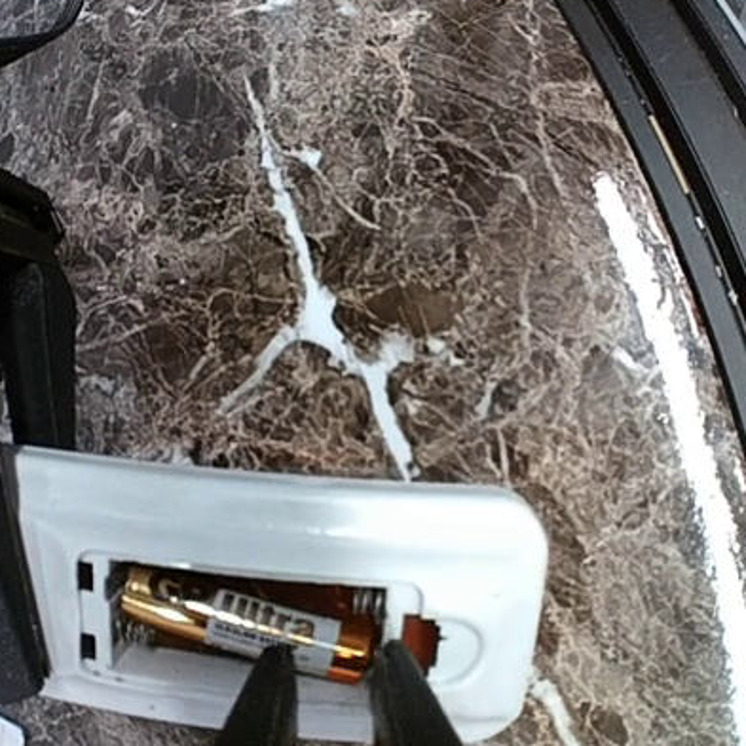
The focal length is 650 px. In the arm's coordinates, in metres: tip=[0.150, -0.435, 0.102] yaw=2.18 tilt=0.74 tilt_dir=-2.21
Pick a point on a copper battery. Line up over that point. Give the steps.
Copper battery: pixel (194, 606)
Where the gripper would land: (340, 664)
Offset right in the picture ≈ -0.023 m
Offset up in the picture ≈ 0.010 m
Picture right, in the arm's axes = (cos(yaw), sin(yaw)) = (cos(2.18), sin(2.18)) = (-0.572, 0.820)
Picture up, in the arm's axes = (-sin(yaw), cos(yaw)) = (-0.820, -0.572)
Move = offset right · picture right + offset up · picture up = -0.023 · (-0.572, 0.820) + 0.010 · (-0.820, -0.572) = (0.005, -0.025) m
Goal = tip + move = (0.150, -0.435) + (0.005, -0.025) = (0.155, -0.460) m
Length of the move = √(0.005² + (-0.025)²) = 0.025 m
Lined up before moving (within 0.02 m)? 0.025 ≥ 0.02, so no
